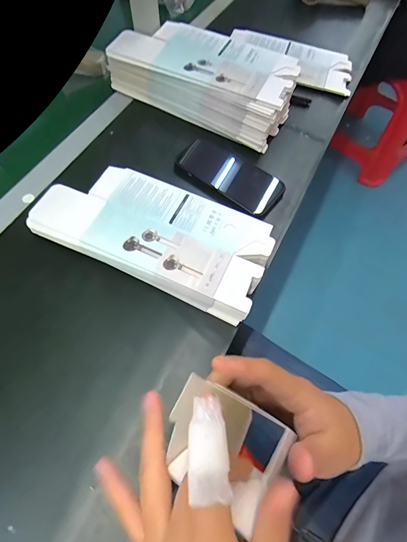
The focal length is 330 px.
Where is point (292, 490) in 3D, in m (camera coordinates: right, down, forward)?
(0.043, 0.106, 0.161)

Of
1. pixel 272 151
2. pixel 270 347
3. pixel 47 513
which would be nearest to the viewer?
pixel 47 513

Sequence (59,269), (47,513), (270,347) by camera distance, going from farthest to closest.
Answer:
(270,347) > (59,269) > (47,513)

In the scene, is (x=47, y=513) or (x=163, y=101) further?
(x=163, y=101)

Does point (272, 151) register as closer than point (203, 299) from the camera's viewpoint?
No

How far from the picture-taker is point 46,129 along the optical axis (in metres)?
0.60

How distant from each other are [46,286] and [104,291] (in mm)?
65

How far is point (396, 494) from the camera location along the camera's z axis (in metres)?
0.34

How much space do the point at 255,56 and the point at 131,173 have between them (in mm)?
270

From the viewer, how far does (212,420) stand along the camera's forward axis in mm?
164

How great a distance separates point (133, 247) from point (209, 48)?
0.34 metres

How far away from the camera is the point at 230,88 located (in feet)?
1.52

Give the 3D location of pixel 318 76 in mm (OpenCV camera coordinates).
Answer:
(200, -338, 580)

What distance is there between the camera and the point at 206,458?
159 millimetres

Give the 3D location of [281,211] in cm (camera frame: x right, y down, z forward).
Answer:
(10.6, -8.2, 45.7)

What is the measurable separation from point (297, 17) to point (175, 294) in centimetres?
75.0

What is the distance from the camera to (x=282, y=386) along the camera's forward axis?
21.1 cm

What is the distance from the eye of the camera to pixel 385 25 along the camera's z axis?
2.216 ft

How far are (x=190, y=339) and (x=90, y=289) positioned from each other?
130 millimetres

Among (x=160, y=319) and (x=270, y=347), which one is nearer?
(x=160, y=319)

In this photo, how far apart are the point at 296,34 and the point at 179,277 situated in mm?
747

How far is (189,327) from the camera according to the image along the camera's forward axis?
1.230 feet

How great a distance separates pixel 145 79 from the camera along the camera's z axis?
1.652 feet
